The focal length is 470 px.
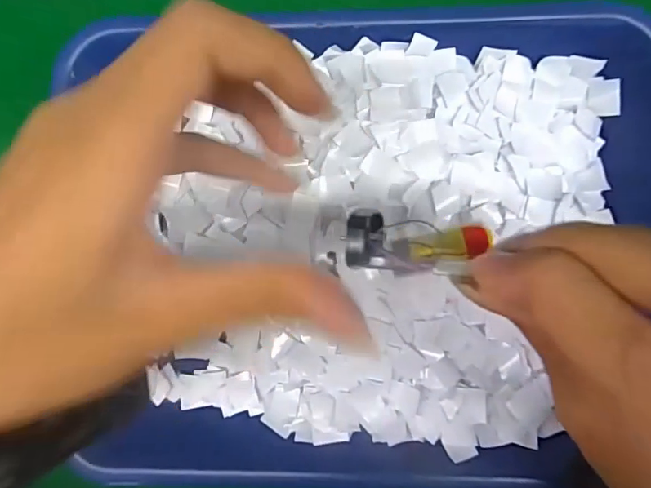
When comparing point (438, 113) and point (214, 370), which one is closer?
point (438, 113)

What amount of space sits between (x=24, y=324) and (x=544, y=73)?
0.886 ft

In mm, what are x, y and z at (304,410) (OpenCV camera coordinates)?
(-12, 88, 270)

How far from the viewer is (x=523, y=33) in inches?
9.46

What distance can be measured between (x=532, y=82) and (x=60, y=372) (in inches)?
10.21

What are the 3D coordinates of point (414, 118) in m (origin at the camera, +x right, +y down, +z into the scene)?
(0.048, -0.068, 0.244)

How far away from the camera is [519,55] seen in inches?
9.95

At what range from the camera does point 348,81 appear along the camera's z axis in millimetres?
248

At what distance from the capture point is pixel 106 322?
11.8 cm

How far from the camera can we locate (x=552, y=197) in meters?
0.26

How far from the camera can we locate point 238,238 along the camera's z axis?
272 millimetres

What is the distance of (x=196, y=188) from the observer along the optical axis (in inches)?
10.78

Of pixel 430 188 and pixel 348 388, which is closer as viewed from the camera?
pixel 430 188

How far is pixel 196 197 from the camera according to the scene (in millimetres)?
275

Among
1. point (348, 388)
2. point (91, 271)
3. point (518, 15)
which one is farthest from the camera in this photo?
point (348, 388)

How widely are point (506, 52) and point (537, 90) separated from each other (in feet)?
0.09

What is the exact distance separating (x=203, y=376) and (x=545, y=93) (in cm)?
25.6

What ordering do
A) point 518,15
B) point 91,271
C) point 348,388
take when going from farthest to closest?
point 348,388 → point 518,15 → point 91,271

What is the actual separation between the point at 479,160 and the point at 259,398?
0.18 meters

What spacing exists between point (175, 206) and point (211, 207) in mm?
23

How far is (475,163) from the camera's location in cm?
24.6

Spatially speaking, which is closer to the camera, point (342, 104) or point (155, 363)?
point (342, 104)

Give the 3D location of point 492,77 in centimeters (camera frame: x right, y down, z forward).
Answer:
(9.3, -9.4, 25.0)
